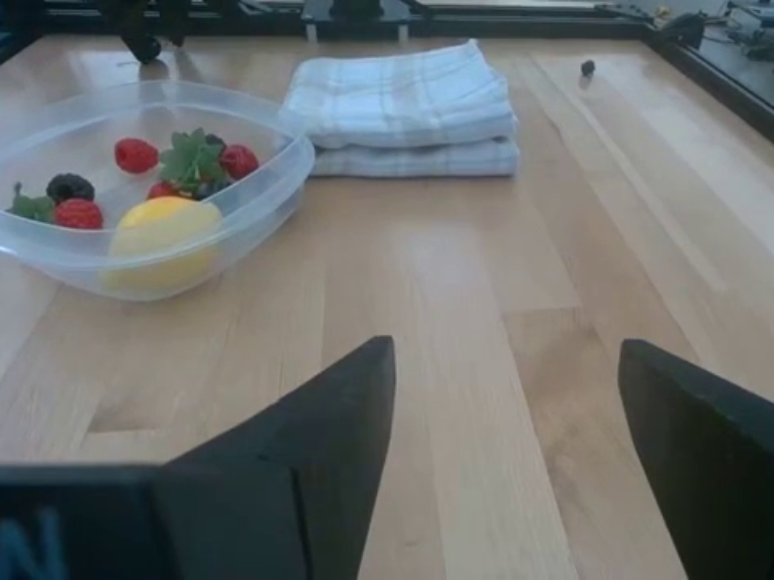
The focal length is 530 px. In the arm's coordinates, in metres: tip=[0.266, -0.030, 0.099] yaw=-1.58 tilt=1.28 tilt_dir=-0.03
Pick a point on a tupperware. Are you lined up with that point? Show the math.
Tupperware: pixel (118, 184)
Where the gripper would land if lowered vertically: below the image
Gap right in the image ≈ -0.230 m
Gap up in the image ≈ 0.243 m
Image right, in the arm's axes = (cos(yaw), sin(yaw)) = (cos(-1.58), sin(-1.58)) = (-0.009, -1.000)
Image up, in the arm's axes = (-sin(yaw), cos(yaw)) = (1.000, -0.009)
Move = gap right × image right + gap up × image up = -0.230 × (-0.009, -1.000) + 0.243 × (1.000, -0.009) = (0.245, 0.228) m
Target = tip + move = (0.266, -0.030) + (0.245, 0.228) = (0.511, 0.198) m
Length of the move = √(0.245² + 0.228²) = 0.335 m
Lined up (within 0.02 m)? 0.335 ≥ 0.02, so no
